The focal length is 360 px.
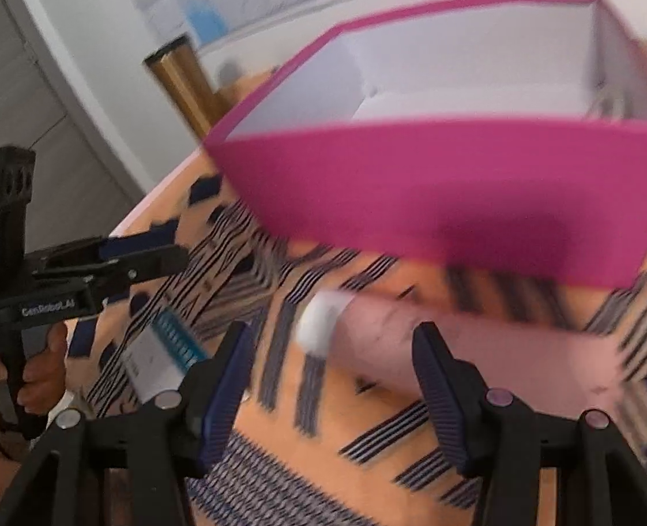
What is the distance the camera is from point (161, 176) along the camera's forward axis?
128.5 centimetres

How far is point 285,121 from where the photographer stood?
1.020 ft

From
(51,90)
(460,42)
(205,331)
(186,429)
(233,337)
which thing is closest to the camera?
(186,429)

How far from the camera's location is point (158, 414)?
7.0cm

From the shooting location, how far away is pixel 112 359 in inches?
11.30

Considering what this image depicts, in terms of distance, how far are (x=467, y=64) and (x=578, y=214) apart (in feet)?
0.856

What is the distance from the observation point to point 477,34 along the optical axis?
0.898 ft

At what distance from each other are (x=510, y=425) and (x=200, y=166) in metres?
0.532

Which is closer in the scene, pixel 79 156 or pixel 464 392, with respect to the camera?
pixel 464 392

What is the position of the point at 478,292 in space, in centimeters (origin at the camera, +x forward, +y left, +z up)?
(19.1, -8.9, -1.8)

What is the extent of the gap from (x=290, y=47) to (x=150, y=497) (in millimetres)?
570

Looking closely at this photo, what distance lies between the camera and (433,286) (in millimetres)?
208

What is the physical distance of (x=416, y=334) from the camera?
0.367ft

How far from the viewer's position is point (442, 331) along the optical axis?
0.524ft

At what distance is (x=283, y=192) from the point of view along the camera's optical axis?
23.9 cm

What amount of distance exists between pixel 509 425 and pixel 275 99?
309 millimetres

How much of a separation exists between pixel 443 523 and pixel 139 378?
8.71 inches

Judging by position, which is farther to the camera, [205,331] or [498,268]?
[205,331]

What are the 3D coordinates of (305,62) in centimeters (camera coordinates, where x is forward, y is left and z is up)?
(31.7, 1.9, 20.2)

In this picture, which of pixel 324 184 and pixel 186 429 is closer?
pixel 186 429

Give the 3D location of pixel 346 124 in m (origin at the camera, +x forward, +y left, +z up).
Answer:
(0.161, -0.011, 0.066)

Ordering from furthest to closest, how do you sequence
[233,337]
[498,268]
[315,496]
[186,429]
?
[498,268] > [315,496] > [233,337] > [186,429]

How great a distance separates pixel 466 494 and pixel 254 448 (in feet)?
0.387
